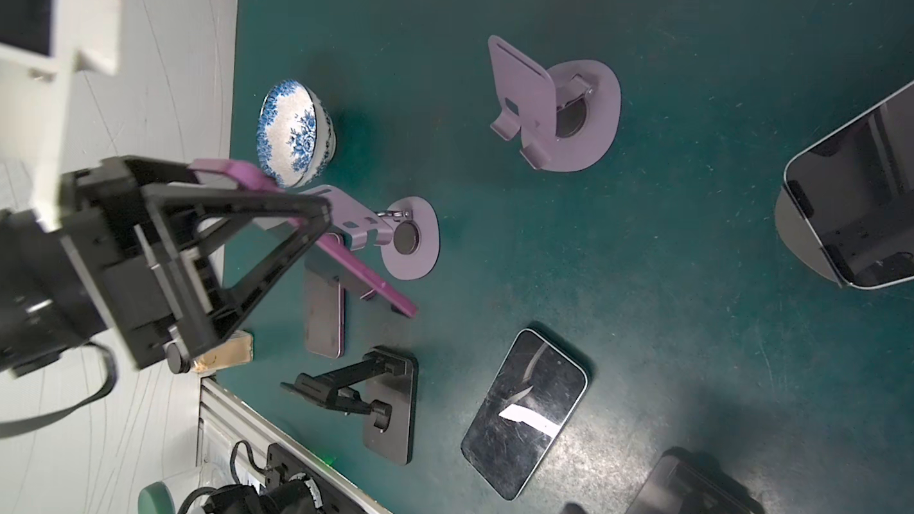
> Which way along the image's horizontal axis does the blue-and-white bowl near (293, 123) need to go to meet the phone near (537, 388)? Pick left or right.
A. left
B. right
B
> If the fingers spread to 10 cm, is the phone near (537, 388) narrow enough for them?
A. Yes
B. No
A
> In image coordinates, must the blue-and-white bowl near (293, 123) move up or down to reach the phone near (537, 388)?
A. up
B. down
B
